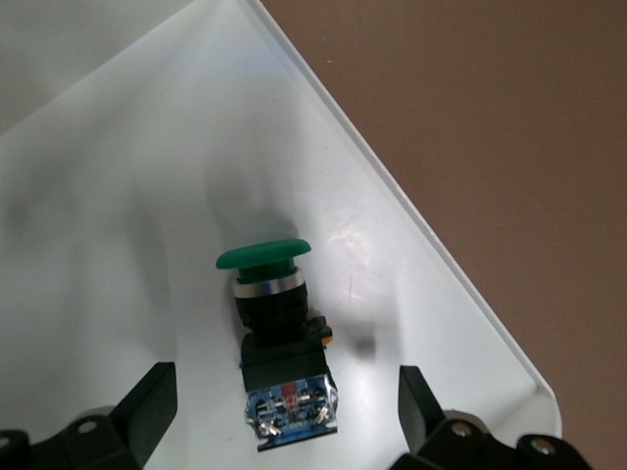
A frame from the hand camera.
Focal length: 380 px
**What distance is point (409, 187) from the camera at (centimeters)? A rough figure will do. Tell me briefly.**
Point (409, 187) appears at a camera distance of 24 cm.

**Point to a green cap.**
(262, 258)

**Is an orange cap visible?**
nope

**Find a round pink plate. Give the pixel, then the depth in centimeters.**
This photo doesn't show any round pink plate.

